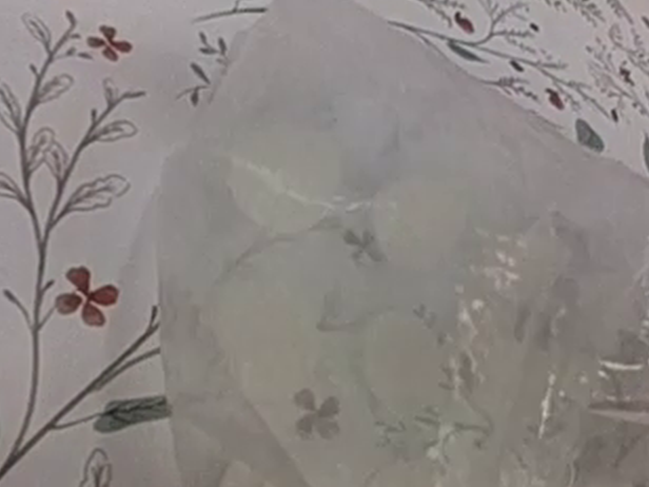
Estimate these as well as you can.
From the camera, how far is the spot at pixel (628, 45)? 15.8 inches
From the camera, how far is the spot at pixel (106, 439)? 5.6 inches
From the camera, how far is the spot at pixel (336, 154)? 8.2 inches
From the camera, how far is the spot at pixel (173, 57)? 7.9 inches
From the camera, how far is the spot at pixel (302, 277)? 7.2 inches
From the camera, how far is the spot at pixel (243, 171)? 7.6 inches
